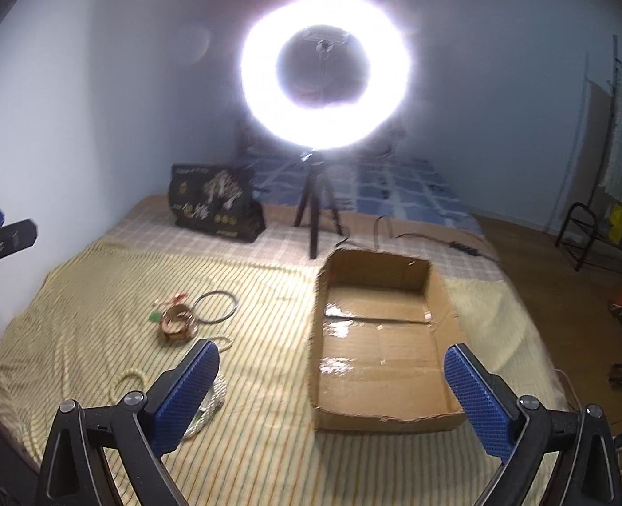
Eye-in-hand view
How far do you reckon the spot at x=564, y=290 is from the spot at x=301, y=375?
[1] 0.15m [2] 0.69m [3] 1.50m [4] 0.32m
3

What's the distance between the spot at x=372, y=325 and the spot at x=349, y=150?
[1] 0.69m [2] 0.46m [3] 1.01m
3

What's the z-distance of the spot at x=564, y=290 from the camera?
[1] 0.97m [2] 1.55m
1

